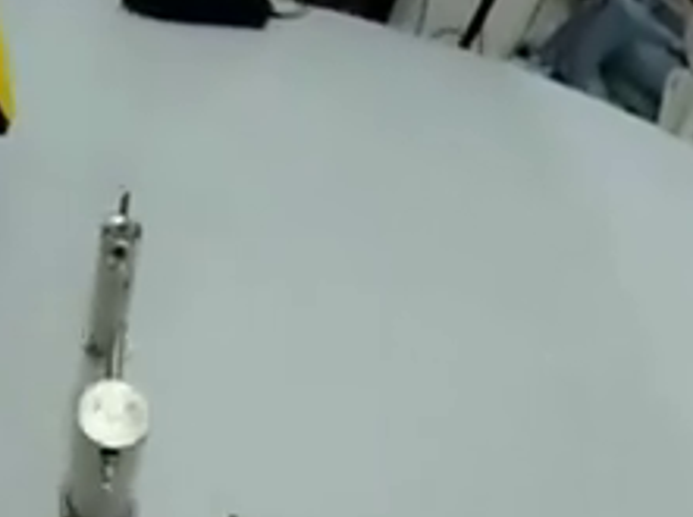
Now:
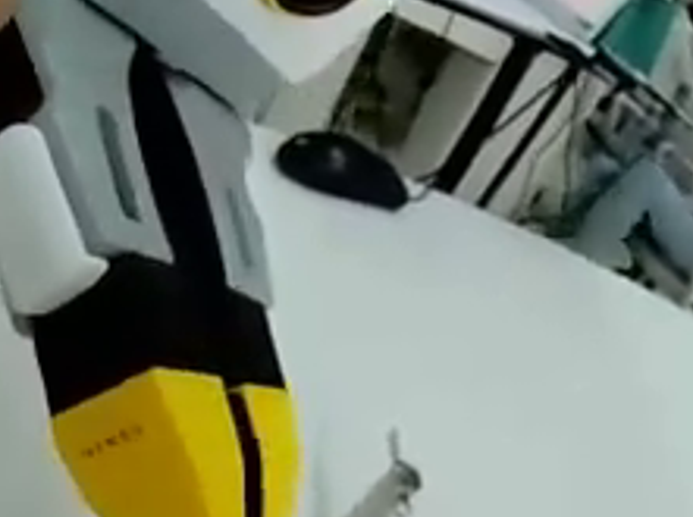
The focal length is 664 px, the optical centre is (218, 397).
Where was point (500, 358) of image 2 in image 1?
[373, 152]
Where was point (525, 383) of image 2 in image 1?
[405, 175]
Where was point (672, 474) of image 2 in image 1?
[610, 269]
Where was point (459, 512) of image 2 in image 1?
[292, 301]
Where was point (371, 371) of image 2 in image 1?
[198, 172]
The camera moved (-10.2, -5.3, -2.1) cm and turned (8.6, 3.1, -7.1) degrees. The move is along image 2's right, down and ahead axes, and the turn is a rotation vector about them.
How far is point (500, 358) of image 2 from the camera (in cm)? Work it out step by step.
Match in image 1: (373, 152)
Lens distortion: too large to triangulate
Estimated depth ≈ 41.7 cm
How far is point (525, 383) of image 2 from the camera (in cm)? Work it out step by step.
Match in image 1: (405, 175)
Lens distortion: too large to triangulate
Estimated depth ≈ 41.1 cm
